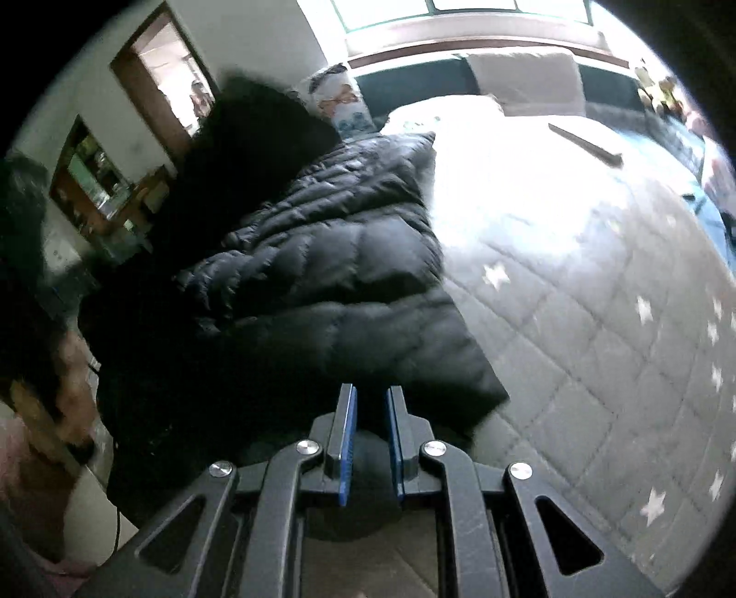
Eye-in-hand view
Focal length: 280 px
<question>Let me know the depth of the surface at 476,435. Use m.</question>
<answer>The distance between the lens and the surface at 476,435 is 0.148 m.</answer>
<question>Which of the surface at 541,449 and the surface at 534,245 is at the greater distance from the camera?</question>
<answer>Between the surface at 541,449 and the surface at 534,245, the greater distance from the camera belongs to the surface at 534,245.</answer>
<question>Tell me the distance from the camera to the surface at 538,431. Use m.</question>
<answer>The camera depth at the surface at 538,431 is 0.134 m.</answer>
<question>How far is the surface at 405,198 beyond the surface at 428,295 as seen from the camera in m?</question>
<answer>The range offset of the surface at 405,198 beyond the surface at 428,295 is 0.076 m.</answer>
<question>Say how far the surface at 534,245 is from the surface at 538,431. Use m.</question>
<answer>The direct distance between the surface at 534,245 and the surface at 538,431 works out to 0.151 m.</answer>
